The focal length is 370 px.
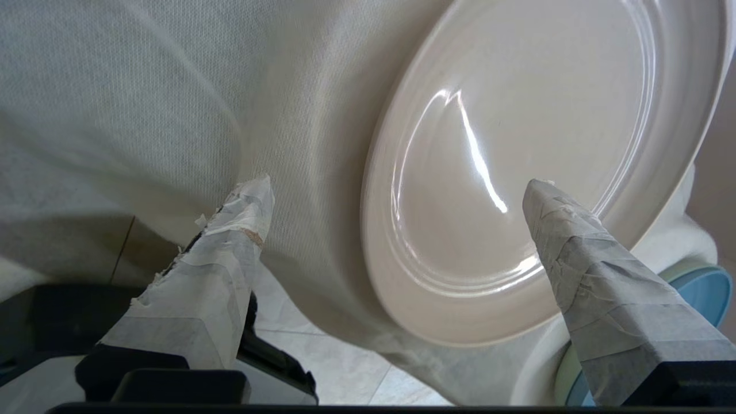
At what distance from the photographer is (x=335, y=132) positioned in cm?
13.7

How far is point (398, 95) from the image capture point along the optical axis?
13.2cm

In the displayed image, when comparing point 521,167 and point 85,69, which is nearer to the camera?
point 85,69

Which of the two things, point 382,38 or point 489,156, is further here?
point 489,156

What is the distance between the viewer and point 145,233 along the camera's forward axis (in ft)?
1.927

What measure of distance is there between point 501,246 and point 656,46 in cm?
12.5

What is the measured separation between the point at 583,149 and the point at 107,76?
0.208 metres

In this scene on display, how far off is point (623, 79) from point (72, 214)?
651 mm

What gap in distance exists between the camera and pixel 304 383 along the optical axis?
57.1 cm

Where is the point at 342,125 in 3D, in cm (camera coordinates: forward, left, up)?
(13.6, 0.9, 3.2)

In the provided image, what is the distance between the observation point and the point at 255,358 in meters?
0.499

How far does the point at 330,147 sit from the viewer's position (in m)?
0.140

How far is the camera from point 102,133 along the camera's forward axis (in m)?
0.135

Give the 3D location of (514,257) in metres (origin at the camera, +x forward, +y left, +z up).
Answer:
(0.216, -0.084, -0.026)

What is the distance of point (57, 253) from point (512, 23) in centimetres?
66.5

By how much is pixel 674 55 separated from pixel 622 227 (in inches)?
3.70

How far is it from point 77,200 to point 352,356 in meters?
0.671

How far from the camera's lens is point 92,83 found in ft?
0.411

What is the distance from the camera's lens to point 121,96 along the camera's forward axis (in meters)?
0.130

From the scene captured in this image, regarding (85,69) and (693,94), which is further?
(693,94)

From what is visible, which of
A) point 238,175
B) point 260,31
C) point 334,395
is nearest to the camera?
point 260,31

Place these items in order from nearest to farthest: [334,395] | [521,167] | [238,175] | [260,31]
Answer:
[260,31] → [238,175] → [521,167] → [334,395]

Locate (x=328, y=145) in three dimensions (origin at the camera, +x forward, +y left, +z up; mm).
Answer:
(139, 15, 25)
